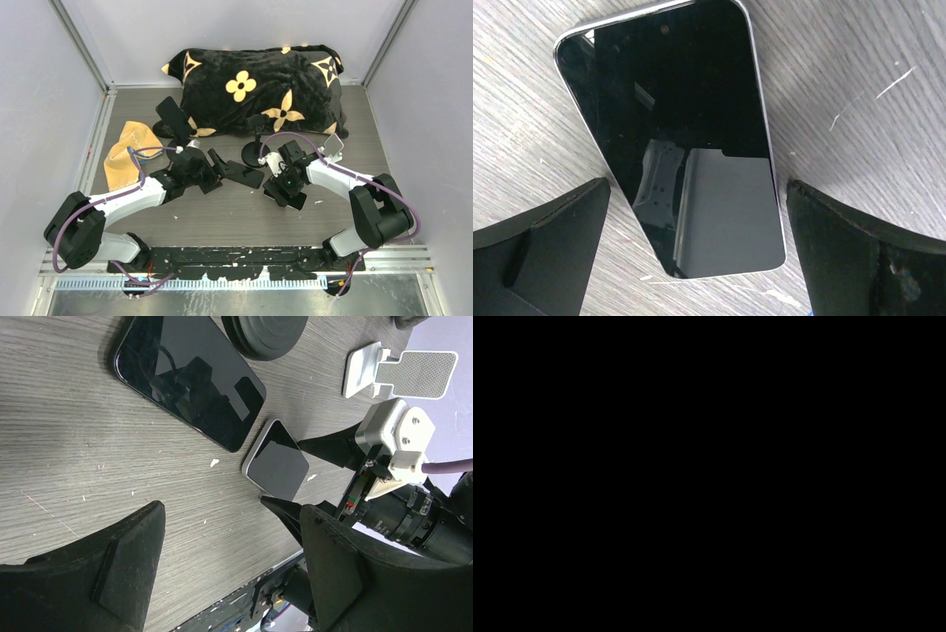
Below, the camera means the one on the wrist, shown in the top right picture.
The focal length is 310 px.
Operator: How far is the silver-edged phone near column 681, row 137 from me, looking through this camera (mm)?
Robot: About 128mm
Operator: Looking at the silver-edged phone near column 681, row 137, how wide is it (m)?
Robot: About 0.071m
